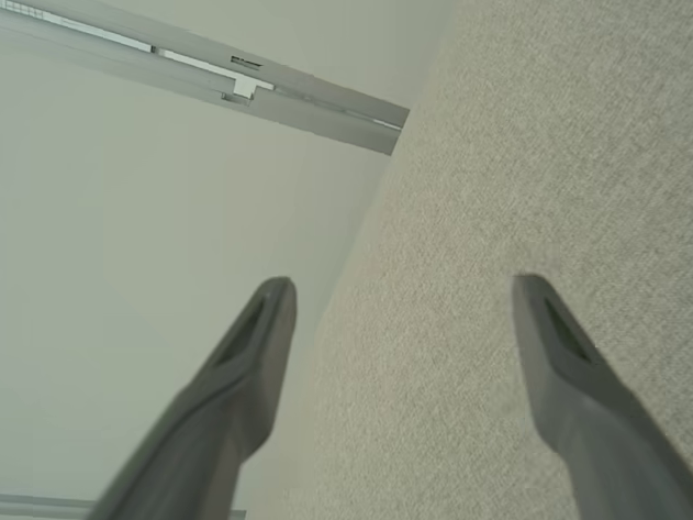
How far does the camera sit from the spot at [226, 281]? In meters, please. around 0.862m
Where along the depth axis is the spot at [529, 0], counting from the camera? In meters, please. around 0.260m
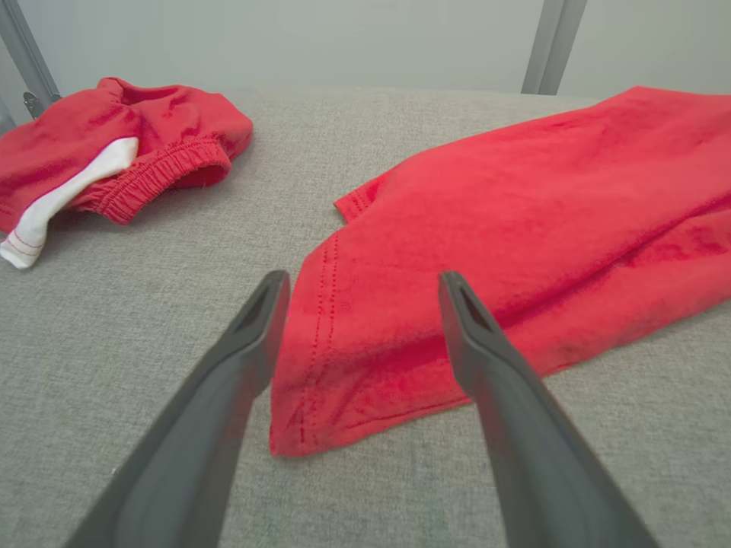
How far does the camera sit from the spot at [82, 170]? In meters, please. around 0.208m
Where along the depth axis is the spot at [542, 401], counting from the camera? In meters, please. around 0.066m
